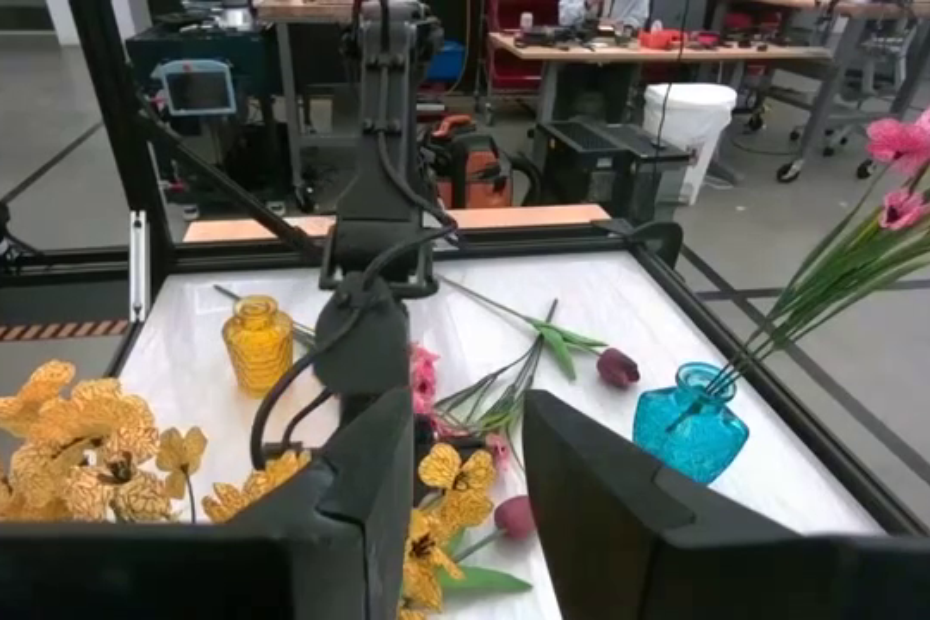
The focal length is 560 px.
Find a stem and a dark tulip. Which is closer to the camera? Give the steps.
Stem: at (495, 534), depth ≈ 46.4 cm
Dark tulip: at (617, 369), depth ≈ 61.8 cm
Depths: 46.4 < 61.8
Closer: stem
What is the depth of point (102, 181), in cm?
315.6
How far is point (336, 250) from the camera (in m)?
0.418
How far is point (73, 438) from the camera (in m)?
0.189
